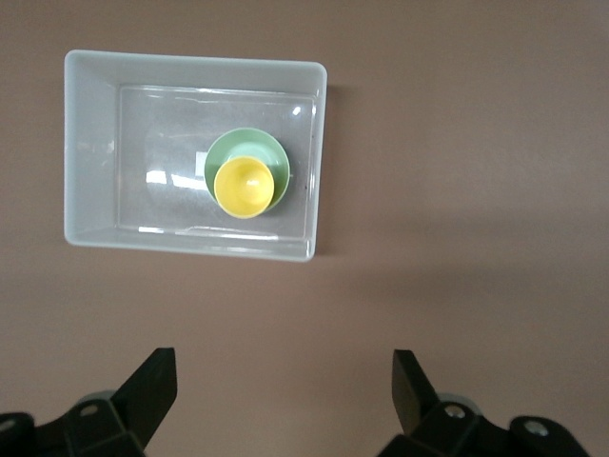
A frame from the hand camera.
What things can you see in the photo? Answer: Plastic bin, green bowl, yellow cup, gripper fingers
The box located at column 162, row 138 is how far from the camera? In cm, please. Just the number. Answer: 54.9
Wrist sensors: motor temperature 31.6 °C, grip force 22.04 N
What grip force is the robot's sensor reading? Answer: The grip force reading is 22.04 N.
Find the real distance, not the image one, between the box located at column 162, row 138 and point column 422, row 75. In cm, please. Just the number. Answer: 39.4
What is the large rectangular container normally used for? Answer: Storing or holding things
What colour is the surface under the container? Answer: The surface is brown.
